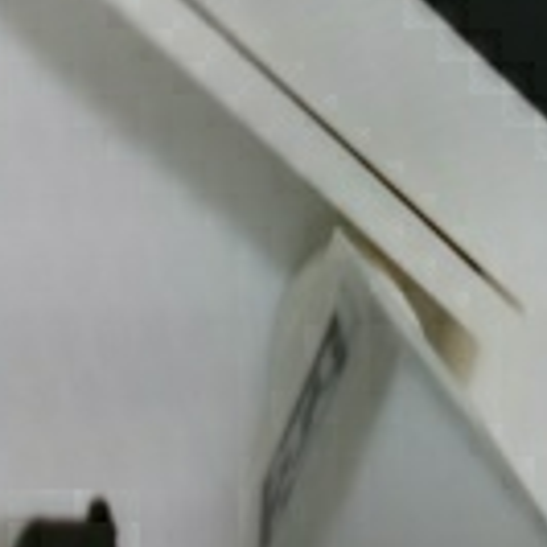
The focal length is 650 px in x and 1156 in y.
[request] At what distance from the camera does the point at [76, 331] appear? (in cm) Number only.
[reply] 15.0
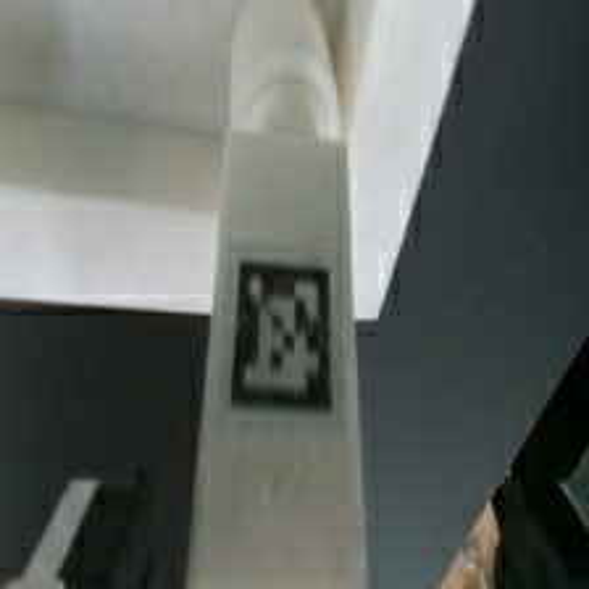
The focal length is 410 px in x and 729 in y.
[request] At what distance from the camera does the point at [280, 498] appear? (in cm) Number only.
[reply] 7.7
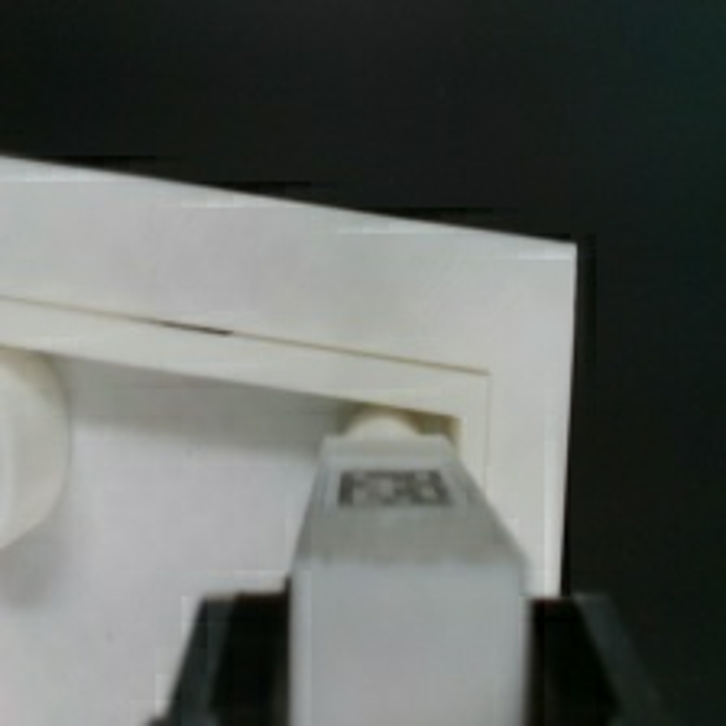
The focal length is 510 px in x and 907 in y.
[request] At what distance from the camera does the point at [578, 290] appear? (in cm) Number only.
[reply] 15.9
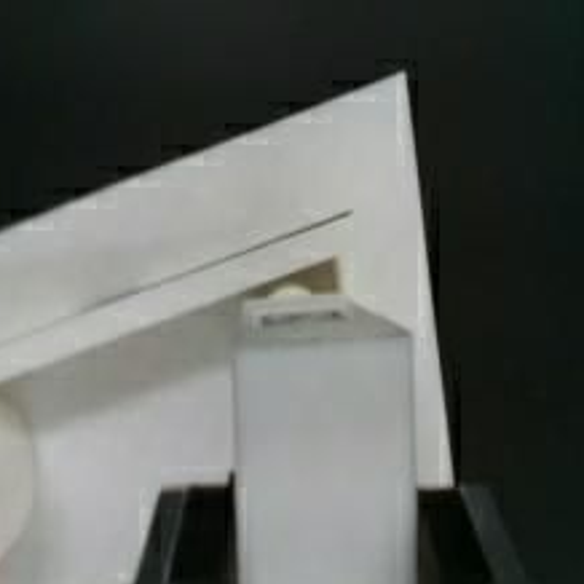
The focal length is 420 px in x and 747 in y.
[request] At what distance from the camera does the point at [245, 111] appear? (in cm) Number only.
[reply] 16.4
